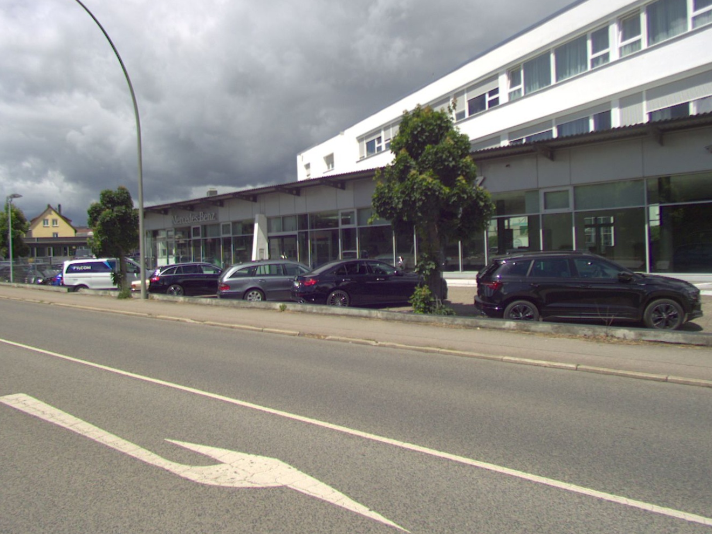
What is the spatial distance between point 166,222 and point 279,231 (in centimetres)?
1202

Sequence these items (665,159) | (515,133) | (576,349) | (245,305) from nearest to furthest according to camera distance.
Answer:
(576,349), (245,305), (665,159), (515,133)

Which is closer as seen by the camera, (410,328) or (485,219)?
(410,328)

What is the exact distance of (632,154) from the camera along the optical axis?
19325mm

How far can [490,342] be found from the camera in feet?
29.8

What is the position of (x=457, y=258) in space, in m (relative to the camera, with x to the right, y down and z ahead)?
(4.74, -0.43, 26.20)

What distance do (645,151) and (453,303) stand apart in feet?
34.1

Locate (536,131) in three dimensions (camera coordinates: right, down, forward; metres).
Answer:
(7.89, -5.84, 24.51)

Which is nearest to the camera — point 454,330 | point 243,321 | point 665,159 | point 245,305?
point 454,330

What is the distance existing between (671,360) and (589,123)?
55.0 feet

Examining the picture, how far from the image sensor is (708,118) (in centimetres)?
1764

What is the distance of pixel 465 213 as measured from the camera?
12.9 meters

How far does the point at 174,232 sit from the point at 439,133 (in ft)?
100

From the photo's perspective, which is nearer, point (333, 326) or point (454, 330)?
point (454, 330)

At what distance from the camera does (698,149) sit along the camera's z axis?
714 inches

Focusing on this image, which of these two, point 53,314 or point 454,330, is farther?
point 53,314

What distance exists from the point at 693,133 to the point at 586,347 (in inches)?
519

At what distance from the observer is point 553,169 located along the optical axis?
21.0 m

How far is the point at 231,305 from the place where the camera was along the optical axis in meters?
15.1

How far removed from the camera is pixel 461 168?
486 inches

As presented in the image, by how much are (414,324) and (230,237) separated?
1007 inches

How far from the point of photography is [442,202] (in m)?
12.2

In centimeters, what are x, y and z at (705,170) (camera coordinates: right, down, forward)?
(1103, -301, 1823)
